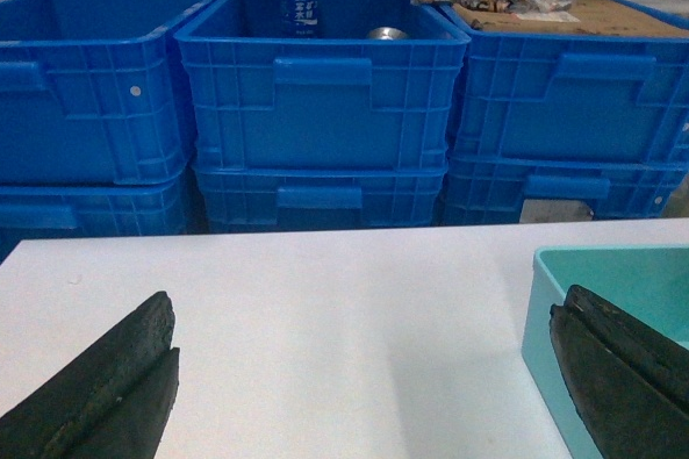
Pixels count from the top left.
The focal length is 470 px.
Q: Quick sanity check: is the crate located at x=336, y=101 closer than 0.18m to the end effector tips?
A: no
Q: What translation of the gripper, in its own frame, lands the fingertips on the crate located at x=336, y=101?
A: right: 0.004m, down: 0.111m, forward: 0.427m
